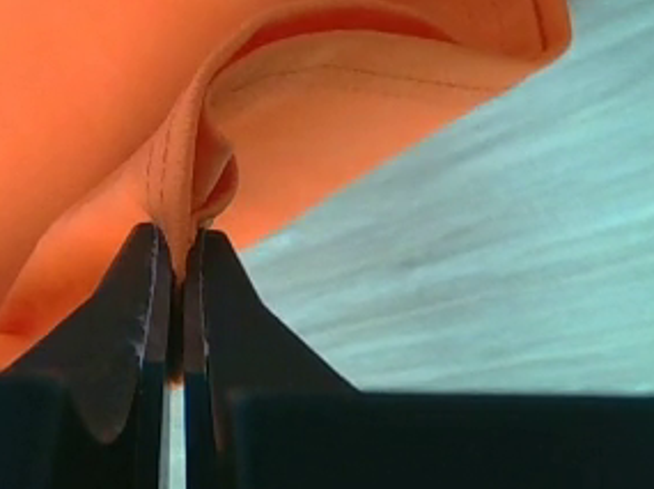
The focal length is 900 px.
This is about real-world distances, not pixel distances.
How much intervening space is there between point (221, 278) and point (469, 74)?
3.71 inches

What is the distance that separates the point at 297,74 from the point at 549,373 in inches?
4.62

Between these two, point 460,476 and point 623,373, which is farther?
point 623,373

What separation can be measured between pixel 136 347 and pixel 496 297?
16.4 cm

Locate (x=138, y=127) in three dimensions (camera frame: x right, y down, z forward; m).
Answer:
(-0.059, -0.036, 0.275)

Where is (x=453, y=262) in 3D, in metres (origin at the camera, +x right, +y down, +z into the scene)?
(0.032, 0.004, 0.243)

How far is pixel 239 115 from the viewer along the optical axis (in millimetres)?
179

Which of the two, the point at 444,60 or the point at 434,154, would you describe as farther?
the point at 434,154

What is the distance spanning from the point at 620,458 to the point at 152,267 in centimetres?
8.7

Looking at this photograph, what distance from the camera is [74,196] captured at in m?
0.316

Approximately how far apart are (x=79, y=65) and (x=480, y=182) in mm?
132

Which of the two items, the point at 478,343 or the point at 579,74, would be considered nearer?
the point at 579,74

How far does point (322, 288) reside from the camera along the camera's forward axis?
27.6 centimetres

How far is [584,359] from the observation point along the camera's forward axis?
238 mm

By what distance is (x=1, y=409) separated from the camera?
3.4 cm

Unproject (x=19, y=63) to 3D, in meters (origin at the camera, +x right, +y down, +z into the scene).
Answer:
(-0.104, -0.061, 0.291)

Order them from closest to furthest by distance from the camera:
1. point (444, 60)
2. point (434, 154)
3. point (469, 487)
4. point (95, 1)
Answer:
point (469, 487), point (444, 60), point (434, 154), point (95, 1)

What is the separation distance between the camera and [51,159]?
1.023 feet

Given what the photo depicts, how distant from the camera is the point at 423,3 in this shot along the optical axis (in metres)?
0.197

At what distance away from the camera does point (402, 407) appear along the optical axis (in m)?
0.036

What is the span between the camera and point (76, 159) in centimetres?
30.3

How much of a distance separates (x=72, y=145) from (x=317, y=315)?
102mm

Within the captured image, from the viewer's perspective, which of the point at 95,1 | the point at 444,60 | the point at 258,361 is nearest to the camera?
the point at 258,361
